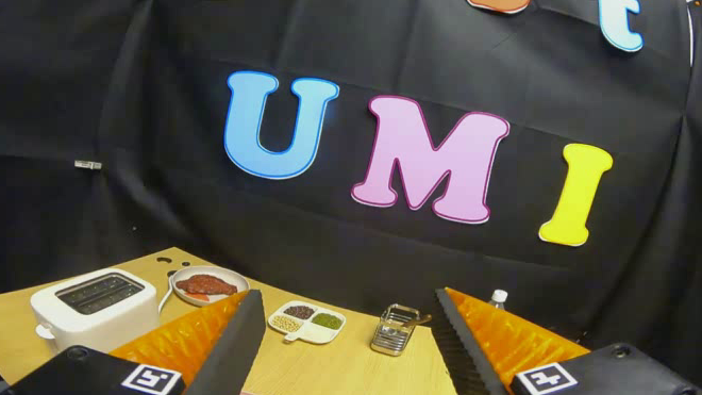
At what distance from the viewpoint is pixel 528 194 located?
2.589ft

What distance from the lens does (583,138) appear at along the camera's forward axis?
0.737m

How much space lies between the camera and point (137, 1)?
97.1 centimetres

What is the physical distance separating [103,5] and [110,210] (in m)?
0.882

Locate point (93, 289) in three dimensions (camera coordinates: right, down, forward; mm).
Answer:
(-394, 177, 413)

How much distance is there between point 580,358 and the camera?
7.1 cm

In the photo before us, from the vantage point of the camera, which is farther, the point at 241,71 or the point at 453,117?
the point at 241,71

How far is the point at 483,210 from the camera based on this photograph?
2.677 feet

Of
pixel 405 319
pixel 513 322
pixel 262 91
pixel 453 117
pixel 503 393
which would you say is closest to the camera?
pixel 503 393

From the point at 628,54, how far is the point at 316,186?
0.986 metres

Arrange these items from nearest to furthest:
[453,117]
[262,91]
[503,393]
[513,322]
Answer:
1. [503,393]
2. [513,322]
3. [453,117]
4. [262,91]

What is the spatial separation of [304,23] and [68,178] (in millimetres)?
1024

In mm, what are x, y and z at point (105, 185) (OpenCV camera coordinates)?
(-924, -19, 1084)

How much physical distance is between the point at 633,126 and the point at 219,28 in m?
1.284

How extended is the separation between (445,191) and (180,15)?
1.111 m

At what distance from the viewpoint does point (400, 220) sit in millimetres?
868

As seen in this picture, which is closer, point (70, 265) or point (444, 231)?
point (444, 231)

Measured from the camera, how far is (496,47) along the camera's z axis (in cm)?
76.2

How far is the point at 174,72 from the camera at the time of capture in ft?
3.258

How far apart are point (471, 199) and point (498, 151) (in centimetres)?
15.0

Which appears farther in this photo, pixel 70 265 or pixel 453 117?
pixel 70 265

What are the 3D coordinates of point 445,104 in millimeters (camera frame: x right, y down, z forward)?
(234, -259, 812)

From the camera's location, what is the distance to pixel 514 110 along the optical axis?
77.3cm
